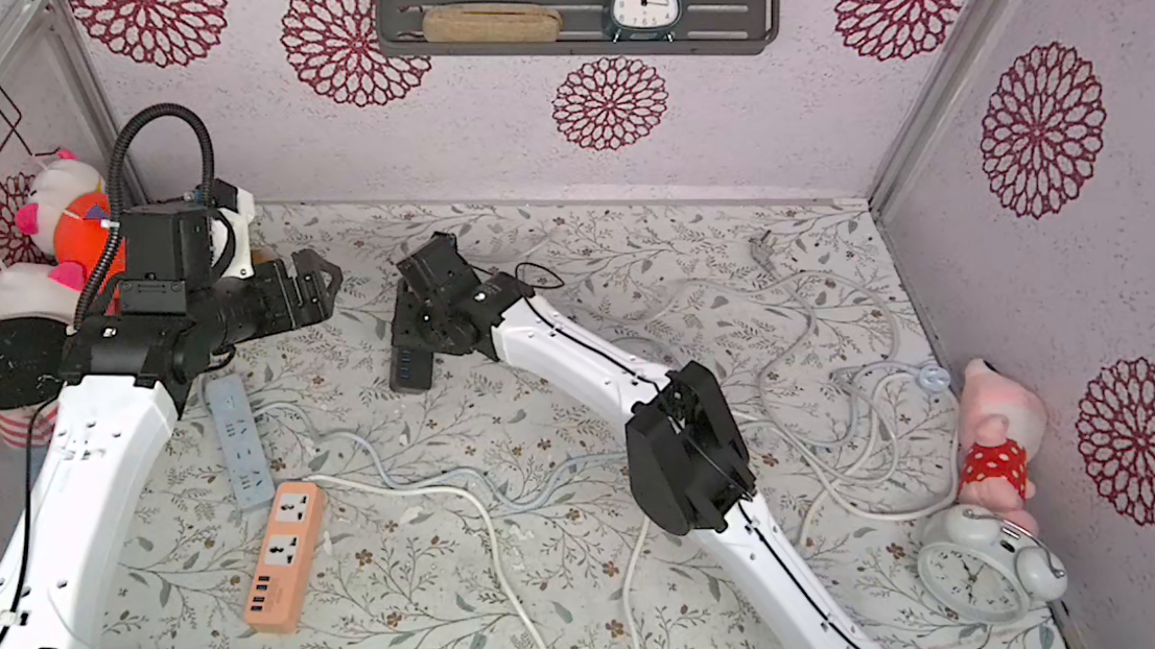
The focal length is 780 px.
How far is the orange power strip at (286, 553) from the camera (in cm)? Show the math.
Real size ≈ 15.8 cm
Opposite edges: (270, 626), (302, 480)
Apparent size = √((302 − 270)² + (626 − 480)²) = 149 px
Depth = focal length × real size / apparent size = 780 × 15.8 / 149 = 82.7 cm
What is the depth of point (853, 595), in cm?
86.1
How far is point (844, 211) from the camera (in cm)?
124.6
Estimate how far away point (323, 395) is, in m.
1.019
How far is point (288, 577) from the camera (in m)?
0.838
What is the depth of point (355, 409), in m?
1.014
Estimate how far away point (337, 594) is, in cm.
85.8
